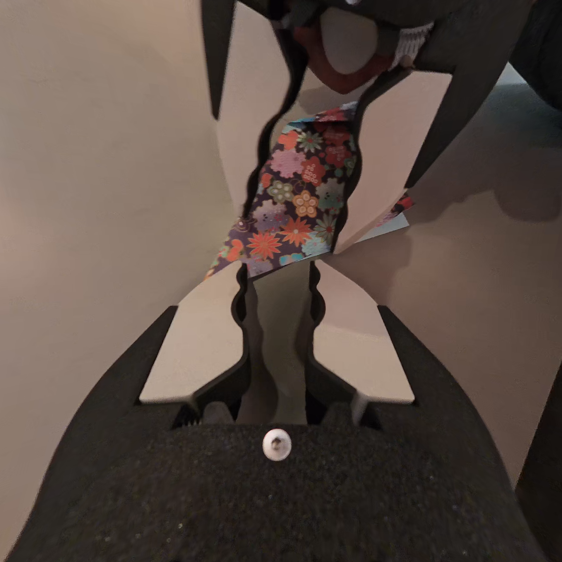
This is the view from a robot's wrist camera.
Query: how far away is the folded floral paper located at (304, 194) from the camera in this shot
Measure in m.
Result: About 0.163 metres.
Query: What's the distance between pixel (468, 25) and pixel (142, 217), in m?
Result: About 0.175 metres.
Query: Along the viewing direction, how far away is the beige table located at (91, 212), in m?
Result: About 0.156 metres.
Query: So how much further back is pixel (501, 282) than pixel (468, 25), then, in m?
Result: About 0.085 metres.
